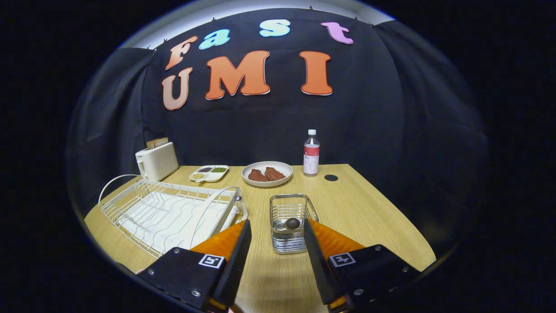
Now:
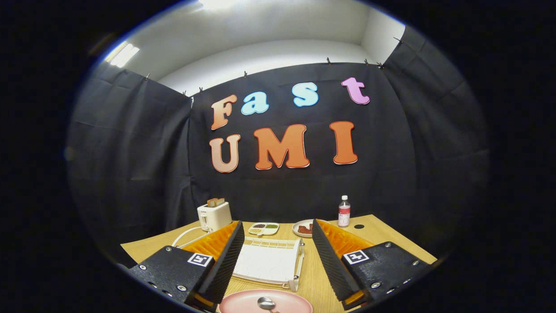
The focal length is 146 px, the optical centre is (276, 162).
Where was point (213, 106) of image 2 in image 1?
[172, 49]
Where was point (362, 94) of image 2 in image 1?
[345, 36]
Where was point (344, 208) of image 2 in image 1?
[311, 147]
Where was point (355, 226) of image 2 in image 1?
[325, 176]
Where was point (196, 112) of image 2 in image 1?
[156, 59]
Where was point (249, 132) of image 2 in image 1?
[203, 63]
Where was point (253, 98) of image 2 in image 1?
[214, 34]
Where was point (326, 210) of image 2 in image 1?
[288, 150]
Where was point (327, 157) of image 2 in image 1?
[294, 85]
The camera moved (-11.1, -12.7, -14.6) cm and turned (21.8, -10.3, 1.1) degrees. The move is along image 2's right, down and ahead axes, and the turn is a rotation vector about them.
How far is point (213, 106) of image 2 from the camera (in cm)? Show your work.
Match in image 1: (172, 49)
Lens distortion: too large to triangulate
Depth by eye: about 104.9 cm
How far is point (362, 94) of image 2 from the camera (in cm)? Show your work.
Match in image 1: (345, 36)
Lens distortion: too large to triangulate
Depth by eye: about 77.7 cm
